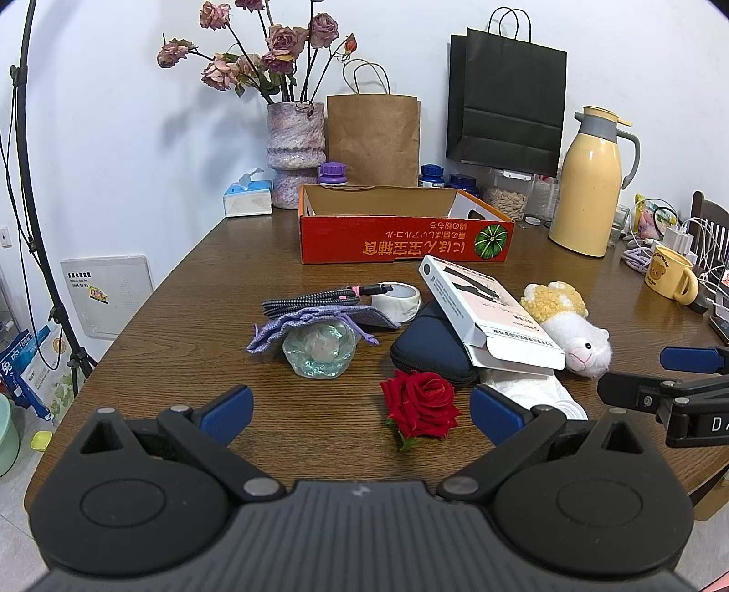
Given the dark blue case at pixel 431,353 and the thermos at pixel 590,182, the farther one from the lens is the thermos.
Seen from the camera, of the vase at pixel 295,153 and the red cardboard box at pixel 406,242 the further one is the vase.
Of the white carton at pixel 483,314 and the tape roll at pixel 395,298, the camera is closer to the white carton.
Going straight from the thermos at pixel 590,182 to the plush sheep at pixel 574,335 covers 45 centimeters.
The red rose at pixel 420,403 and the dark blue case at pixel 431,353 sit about 5 centimeters from each other.
